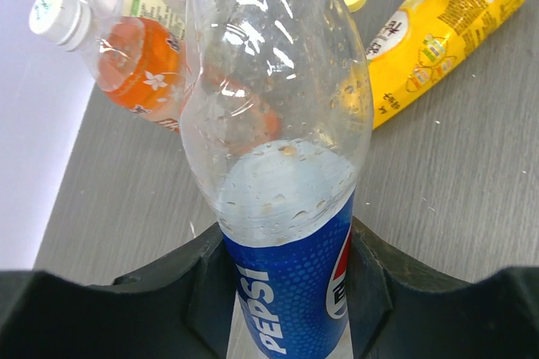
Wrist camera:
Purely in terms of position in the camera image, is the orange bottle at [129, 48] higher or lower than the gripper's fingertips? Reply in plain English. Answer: The orange bottle at [129, 48] is higher in the camera image.
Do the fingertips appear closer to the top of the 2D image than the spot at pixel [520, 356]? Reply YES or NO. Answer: YES.
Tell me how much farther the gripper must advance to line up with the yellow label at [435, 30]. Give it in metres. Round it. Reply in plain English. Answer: Measured along the approach axis, the fingertips are short of the yellow label at [435, 30] by 0.16m.
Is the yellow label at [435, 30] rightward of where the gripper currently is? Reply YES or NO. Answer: YES
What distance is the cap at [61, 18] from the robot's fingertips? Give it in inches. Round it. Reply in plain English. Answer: Distance from the claw tips to the cap at [61, 18] is estimated at 7in.
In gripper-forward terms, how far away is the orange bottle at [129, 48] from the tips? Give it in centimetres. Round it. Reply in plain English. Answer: In the gripper's forward direction, the gap from the tips to the orange bottle at [129, 48] measures 12cm.
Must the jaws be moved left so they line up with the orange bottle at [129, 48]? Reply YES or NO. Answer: YES
